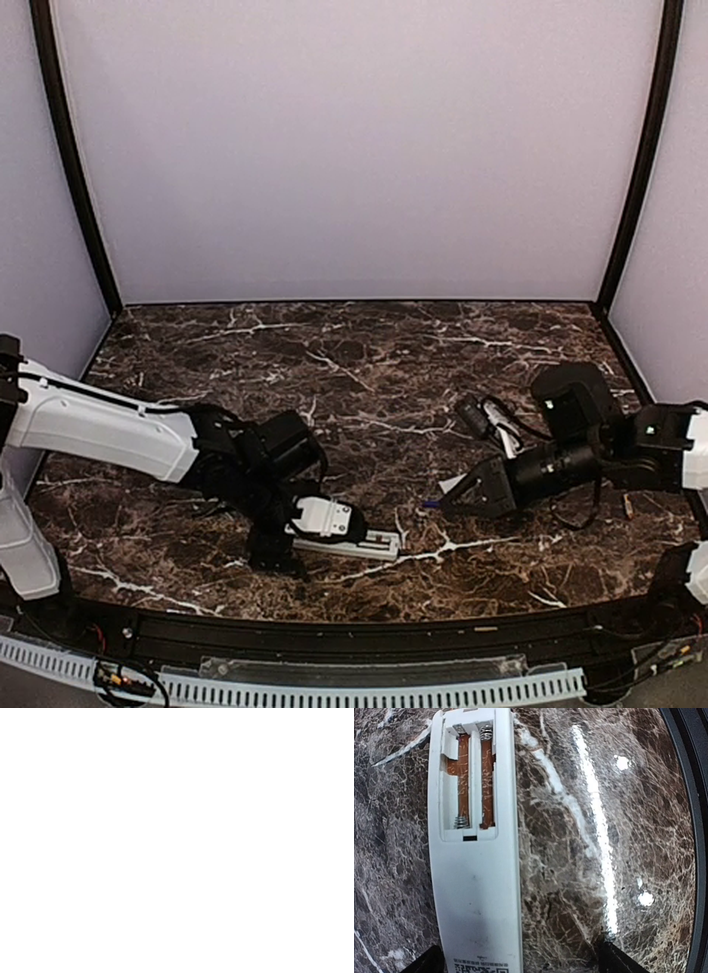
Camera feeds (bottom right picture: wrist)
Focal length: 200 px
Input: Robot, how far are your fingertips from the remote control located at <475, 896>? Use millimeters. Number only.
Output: 44
